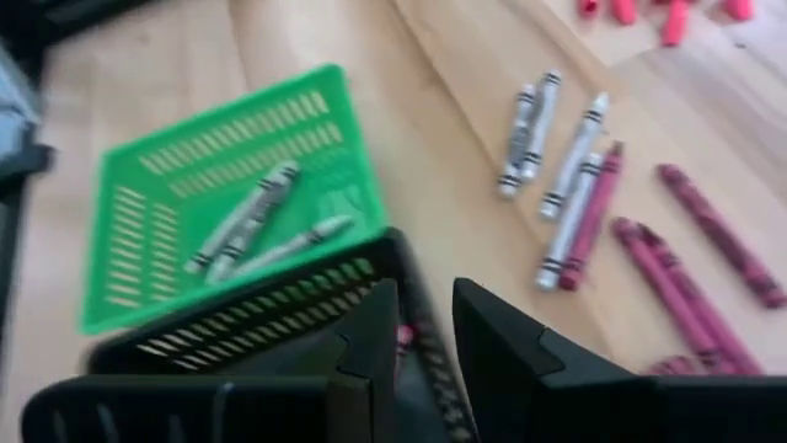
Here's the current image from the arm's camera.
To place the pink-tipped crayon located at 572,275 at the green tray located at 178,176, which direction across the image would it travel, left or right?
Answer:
left
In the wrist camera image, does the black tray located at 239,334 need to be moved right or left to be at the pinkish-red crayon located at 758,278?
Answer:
right
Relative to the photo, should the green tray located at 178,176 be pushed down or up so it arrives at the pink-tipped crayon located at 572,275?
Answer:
down
